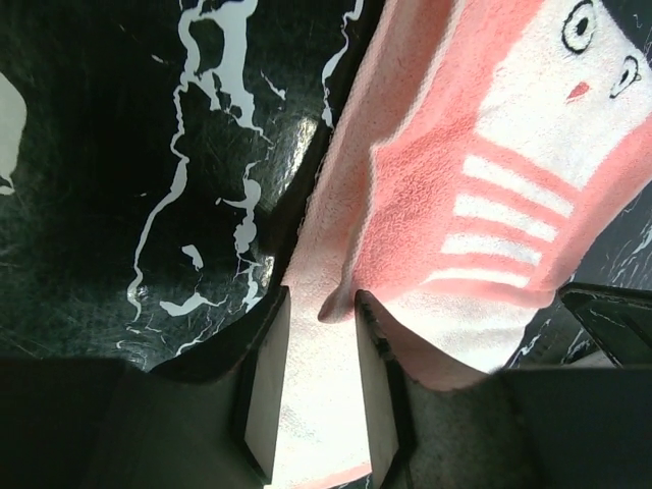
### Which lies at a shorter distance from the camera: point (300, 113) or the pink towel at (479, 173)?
point (300, 113)

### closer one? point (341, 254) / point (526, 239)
point (341, 254)

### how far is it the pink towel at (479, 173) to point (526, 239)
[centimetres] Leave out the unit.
7.8

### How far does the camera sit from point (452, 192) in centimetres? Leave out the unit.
18.0

